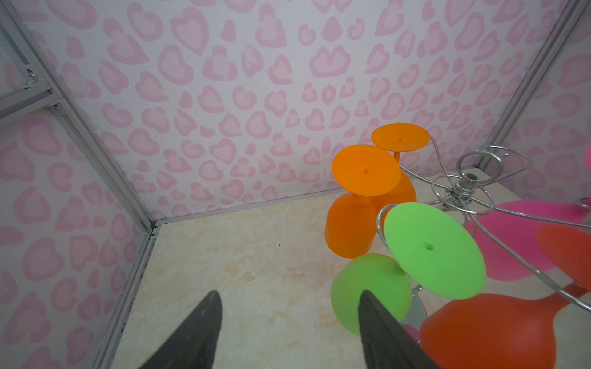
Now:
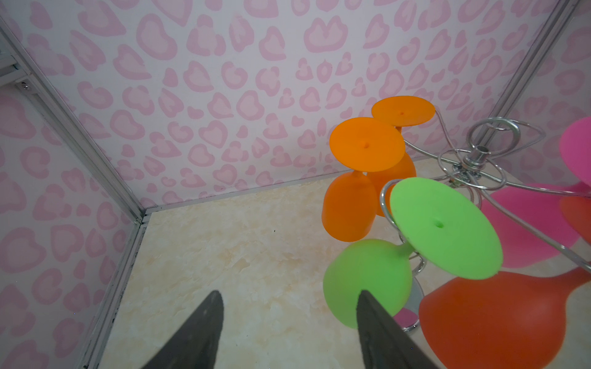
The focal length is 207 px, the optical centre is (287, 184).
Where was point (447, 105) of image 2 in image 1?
[447, 125]
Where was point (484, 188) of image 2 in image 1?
[473, 213]
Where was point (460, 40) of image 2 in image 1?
[457, 66]
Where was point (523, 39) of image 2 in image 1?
[519, 64]
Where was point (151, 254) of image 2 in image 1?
[160, 265]
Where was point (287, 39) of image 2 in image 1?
[294, 66]
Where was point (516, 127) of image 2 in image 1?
[499, 159]
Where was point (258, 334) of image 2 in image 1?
[262, 347]
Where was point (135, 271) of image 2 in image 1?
[145, 281]
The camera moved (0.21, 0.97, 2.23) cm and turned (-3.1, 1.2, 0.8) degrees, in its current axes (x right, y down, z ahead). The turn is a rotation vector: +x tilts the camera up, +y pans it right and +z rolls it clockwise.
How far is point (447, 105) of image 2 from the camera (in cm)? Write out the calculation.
Match in image 1: (447, 125)
Lens distortion: small
Corrected for the turn = (447, 125) rotated by (3.1, -1.2, -0.8) degrees = (442, 112)
Disparity in y = 112 - 105 = 7 px, too small to triangulate
Estimated depth ≈ 63.9 cm
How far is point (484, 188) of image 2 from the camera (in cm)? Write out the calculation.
Match in image 1: (473, 213)
Lens distortion: small
Corrected for the turn = (473, 213) rotated by (3.1, -1.2, -0.8) degrees = (465, 199)
Disparity in x = 465 - 484 = -19 px
Pixels from centre = 465 - 287 = 178 px
Depth = (focal length · move right - pixels from centre · move ahead) / disparity = (207 · 0.21 - 178 · 2.23) / (-19) = (43.47 - 396.94) / (-19) = -353.47 / (-19) = 18.6 cm
